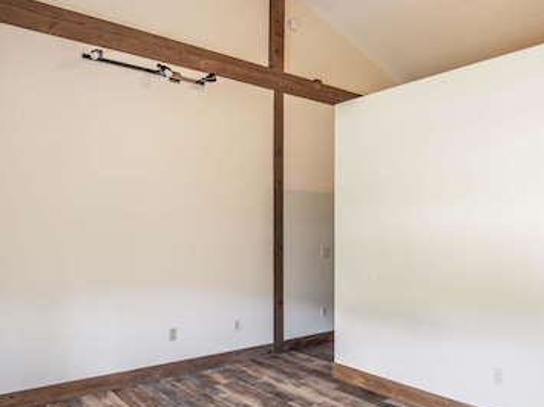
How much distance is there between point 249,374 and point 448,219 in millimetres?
2443

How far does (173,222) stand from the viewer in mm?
4364

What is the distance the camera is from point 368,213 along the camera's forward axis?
384 centimetres

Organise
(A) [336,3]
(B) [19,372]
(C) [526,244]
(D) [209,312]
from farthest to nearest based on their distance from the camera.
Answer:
(A) [336,3] → (D) [209,312] → (B) [19,372] → (C) [526,244]

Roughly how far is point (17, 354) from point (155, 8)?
3218mm

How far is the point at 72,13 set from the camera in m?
3.92

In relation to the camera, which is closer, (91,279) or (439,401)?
(439,401)

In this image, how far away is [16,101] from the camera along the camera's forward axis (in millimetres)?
3648

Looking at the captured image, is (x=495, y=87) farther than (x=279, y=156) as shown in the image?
No

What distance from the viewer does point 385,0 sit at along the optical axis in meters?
5.00

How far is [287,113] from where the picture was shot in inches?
206

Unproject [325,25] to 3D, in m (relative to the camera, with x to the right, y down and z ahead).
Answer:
(0.72, -2.29, 5.66)

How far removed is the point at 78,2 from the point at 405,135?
2977 millimetres

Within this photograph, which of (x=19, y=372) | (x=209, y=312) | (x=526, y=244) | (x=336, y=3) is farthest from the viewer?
(x=336, y=3)

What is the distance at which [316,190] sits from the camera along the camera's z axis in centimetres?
545

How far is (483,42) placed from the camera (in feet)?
16.0

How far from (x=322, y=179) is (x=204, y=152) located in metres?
1.64

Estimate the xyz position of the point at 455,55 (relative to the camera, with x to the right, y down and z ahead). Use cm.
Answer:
(230, -184, 527)

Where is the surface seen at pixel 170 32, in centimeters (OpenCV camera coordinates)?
(-95, -165, 442)

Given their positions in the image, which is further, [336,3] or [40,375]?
[336,3]

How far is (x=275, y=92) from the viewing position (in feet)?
16.8

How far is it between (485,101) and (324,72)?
2930mm

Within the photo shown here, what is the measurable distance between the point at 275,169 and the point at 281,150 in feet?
0.75
